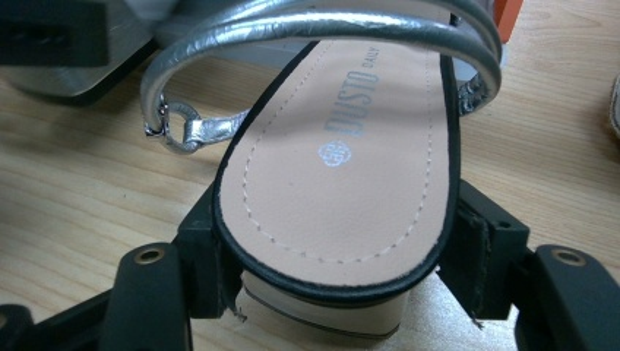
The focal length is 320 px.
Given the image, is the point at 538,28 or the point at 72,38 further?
the point at 538,28

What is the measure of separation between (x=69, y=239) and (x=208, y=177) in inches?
2.40

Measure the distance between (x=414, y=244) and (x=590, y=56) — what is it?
189mm

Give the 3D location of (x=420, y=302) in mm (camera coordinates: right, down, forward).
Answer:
(39, 45, 112)

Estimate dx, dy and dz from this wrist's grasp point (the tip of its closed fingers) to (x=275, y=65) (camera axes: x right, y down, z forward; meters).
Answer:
(-0.027, -0.067, 0.062)

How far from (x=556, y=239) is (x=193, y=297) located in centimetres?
13.0

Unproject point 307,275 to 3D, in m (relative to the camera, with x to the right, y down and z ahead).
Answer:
(0.000, 0.017, 0.052)

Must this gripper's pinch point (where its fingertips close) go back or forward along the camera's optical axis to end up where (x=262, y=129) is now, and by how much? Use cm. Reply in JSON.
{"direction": "back", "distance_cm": 3.5}

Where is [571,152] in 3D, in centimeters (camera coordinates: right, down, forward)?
(11.5, -1.0, 13.9)

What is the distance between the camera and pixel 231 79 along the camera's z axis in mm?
173

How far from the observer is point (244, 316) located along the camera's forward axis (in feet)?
0.366

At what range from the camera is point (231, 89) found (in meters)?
0.169

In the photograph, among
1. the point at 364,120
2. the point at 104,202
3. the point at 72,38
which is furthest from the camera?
the point at 104,202

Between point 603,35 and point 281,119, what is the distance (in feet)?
0.672

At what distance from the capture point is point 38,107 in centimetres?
17.0

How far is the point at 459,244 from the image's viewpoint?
72mm

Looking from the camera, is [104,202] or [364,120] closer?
[364,120]

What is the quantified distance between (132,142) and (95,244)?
51mm

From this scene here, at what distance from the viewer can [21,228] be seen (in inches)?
5.27

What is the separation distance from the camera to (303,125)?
77 mm

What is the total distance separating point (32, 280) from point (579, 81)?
262mm

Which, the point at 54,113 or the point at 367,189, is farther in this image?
the point at 54,113

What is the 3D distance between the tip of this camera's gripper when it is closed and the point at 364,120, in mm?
41

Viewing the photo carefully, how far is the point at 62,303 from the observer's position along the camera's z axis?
4.63 inches

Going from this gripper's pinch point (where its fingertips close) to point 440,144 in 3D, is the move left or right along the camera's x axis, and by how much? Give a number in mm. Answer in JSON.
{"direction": "right", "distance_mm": 20}

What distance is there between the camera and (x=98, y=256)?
0.126 m

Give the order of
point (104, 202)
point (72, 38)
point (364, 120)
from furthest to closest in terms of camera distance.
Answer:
point (104, 202) → point (72, 38) → point (364, 120)
